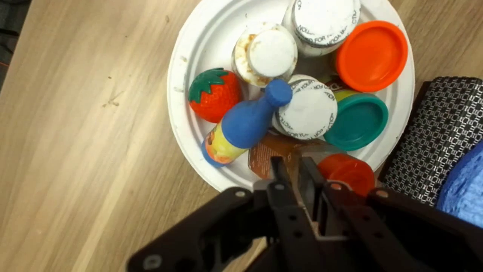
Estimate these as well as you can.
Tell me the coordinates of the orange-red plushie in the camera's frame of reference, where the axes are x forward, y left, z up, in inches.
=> (8.4, 0.8, 1.4)
